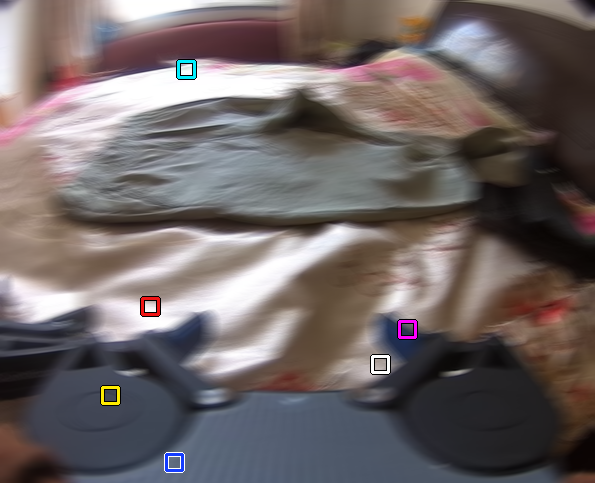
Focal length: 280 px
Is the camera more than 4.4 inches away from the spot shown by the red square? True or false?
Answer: True.
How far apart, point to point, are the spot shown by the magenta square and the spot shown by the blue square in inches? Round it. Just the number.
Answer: 4
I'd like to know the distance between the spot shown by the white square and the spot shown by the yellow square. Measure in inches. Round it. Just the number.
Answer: 6
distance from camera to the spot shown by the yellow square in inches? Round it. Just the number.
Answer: 2
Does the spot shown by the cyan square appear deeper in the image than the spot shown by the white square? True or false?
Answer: True.
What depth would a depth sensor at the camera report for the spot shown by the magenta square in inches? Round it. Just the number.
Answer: 4
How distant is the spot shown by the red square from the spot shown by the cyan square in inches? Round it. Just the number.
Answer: 46
